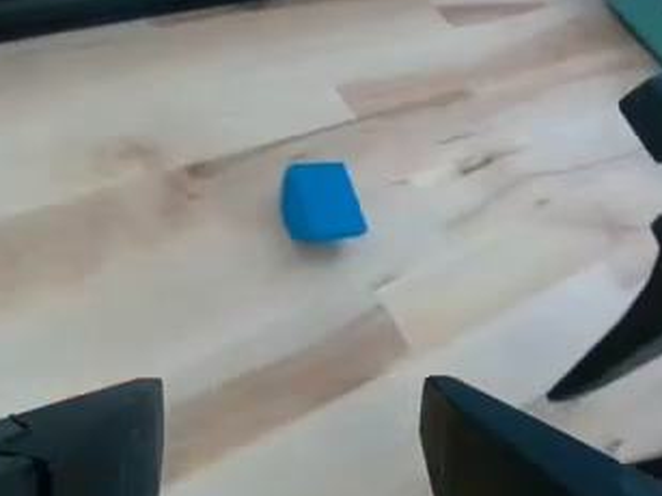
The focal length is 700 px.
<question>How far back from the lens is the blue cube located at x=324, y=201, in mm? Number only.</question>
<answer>335</answer>
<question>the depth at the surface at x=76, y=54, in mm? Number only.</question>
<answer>343</answer>
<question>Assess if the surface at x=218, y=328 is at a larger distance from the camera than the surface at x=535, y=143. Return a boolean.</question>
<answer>false</answer>
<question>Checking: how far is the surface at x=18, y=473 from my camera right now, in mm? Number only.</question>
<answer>57</answer>
